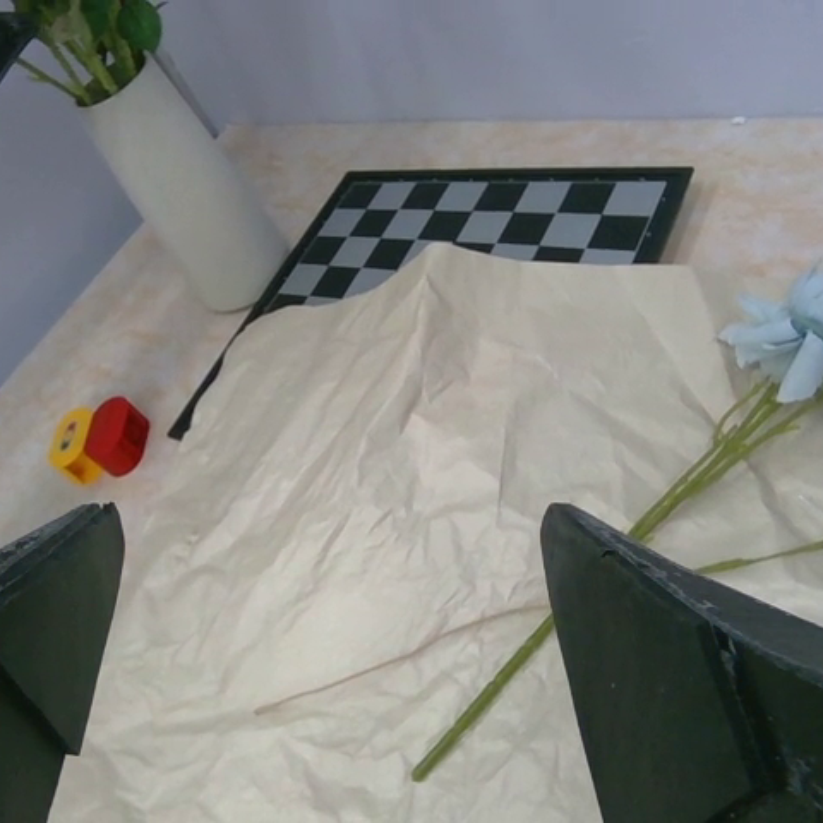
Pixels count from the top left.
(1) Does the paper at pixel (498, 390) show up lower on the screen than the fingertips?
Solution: No.
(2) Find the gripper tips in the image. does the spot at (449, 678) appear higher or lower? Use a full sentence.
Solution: The spot at (449, 678) is lower in the image.
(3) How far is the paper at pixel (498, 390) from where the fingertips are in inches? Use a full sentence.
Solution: From the end effector fingertips to the paper it is 13.0 inches.
